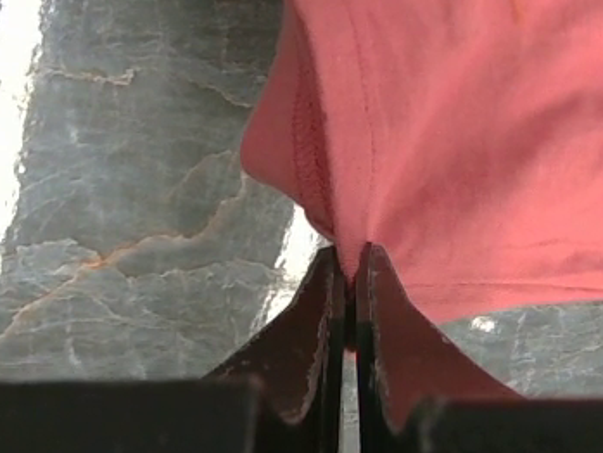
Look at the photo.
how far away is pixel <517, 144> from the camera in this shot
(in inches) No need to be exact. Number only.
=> 10
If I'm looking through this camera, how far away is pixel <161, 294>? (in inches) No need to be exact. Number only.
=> 10
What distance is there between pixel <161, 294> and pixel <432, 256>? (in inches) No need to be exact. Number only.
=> 4
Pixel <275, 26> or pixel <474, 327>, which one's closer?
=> pixel <275, 26>
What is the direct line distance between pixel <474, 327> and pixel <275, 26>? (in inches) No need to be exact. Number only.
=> 6
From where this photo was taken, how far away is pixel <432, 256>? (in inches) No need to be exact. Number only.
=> 10
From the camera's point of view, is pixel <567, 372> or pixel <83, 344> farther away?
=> pixel <567, 372>
